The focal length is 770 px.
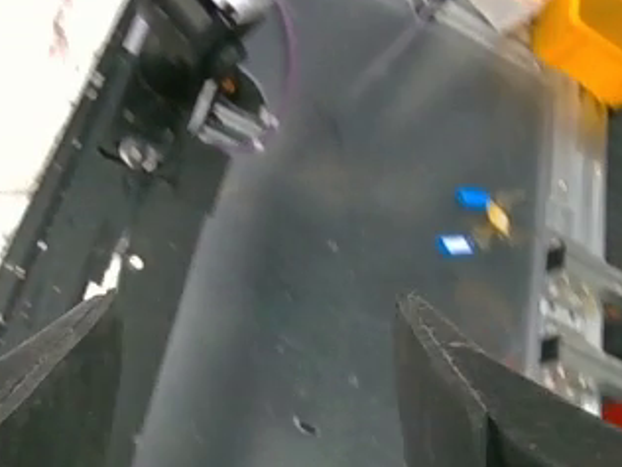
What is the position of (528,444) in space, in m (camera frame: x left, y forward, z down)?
(-0.022, 0.080, 0.022)

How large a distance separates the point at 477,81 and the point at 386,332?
358mm

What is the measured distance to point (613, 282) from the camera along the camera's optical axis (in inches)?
34.24

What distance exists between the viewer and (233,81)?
2.419 feet

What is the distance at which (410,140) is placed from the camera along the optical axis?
0.83 m

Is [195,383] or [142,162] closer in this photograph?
[195,383]

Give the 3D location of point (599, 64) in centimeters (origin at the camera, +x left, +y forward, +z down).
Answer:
(-36.4, 97.7, -21.4)

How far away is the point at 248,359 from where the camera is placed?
649 millimetres

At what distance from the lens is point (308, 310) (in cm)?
69.5

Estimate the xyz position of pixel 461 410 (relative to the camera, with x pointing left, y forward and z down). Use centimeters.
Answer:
(-1.8, 9.5, 2.2)

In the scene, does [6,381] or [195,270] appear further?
[195,270]

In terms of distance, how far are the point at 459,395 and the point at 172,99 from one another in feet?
2.06

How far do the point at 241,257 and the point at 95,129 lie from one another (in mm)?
167

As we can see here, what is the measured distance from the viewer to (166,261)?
2.106 feet

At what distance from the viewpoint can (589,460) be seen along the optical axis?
75 mm

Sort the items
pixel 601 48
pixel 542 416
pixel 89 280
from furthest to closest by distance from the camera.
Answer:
pixel 601 48, pixel 89 280, pixel 542 416

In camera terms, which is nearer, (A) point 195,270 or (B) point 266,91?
(A) point 195,270

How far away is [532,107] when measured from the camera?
3.134ft

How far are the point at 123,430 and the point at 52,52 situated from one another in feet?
1.07

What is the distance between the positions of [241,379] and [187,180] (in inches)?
7.06

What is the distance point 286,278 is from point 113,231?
16.0 cm

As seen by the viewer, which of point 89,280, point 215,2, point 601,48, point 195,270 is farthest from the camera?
point 601,48

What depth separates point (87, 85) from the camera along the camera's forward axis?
0.67 meters
